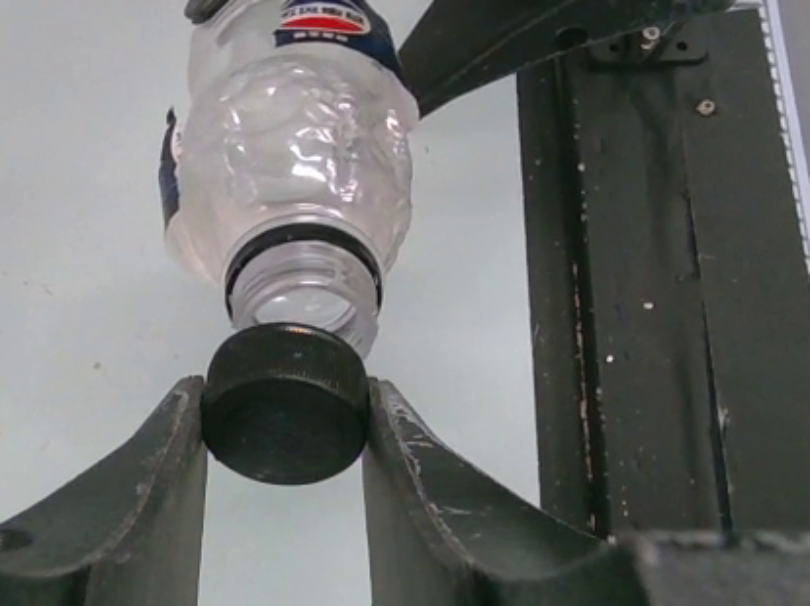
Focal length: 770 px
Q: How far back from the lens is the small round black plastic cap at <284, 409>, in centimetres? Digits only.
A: 13.2
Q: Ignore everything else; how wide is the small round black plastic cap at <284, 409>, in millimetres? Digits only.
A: 29
